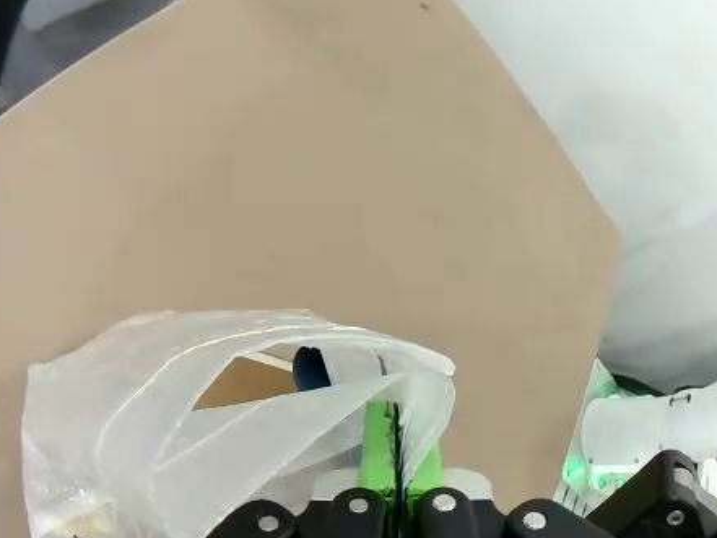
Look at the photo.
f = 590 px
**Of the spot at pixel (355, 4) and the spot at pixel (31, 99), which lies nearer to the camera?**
the spot at pixel (31, 99)

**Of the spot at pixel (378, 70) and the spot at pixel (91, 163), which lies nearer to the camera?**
the spot at pixel (91, 163)

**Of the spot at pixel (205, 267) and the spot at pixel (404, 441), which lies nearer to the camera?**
the spot at pixel (404, 441)

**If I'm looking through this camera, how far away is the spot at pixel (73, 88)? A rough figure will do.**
38 cm

